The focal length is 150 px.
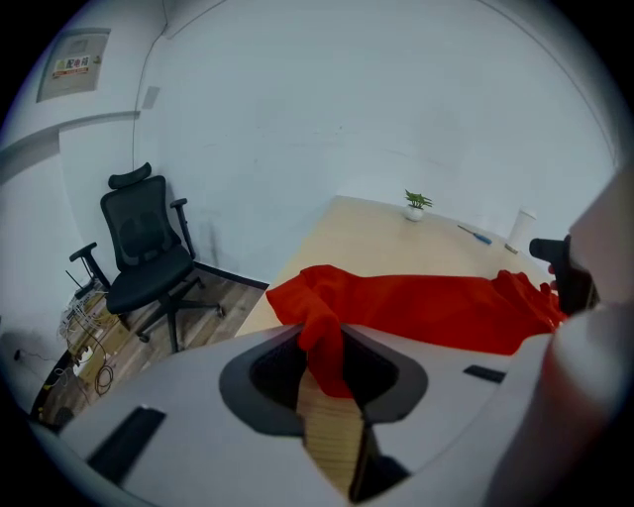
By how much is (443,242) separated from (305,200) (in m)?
0.576

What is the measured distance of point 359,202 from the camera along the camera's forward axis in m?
0.559

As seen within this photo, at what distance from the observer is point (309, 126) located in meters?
0.514

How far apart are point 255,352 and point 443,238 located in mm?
474

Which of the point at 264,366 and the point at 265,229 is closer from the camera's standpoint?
the point at 264,366

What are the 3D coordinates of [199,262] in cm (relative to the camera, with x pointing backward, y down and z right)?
(-115.1, 9.5, -109.1)

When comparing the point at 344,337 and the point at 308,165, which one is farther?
the point at 308,165

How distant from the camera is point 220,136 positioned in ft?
1.904

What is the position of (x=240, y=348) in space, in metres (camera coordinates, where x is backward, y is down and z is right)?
(-0.069, 0.053, -0.044)

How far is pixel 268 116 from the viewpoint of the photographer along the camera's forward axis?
1.676 ft

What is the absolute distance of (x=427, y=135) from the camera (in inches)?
16.90

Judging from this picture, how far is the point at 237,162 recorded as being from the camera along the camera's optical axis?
0.647m

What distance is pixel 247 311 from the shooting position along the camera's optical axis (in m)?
0.953

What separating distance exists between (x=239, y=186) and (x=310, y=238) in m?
0.693

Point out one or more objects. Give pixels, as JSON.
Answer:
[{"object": "sleeve", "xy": [416, 312]}]

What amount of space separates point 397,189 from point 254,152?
2.247 feet

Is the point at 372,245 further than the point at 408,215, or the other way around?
the point at 408,215

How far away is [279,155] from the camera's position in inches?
23.65
